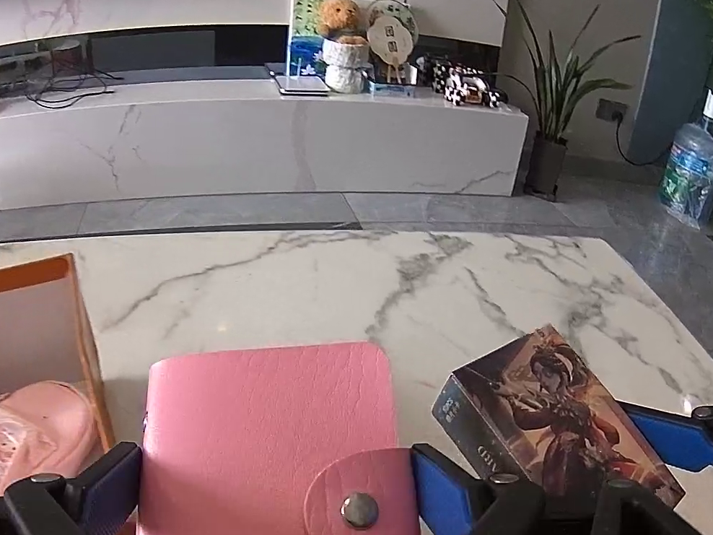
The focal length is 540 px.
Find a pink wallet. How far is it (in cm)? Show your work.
Position in the image: (273, 455)
Edge pixels: (140, 486), (411, 474)
Span in the image = √((411 - 140)² + (486 - 474)²) = 271 px
Physical span ≈ 7.0 cm
Distance = focal length · physical span / span in the image = 540 · 7.0 / 271 = 13.9 cm
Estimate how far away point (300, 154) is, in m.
1.548
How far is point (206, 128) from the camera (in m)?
1.456
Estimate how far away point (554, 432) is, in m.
0.161
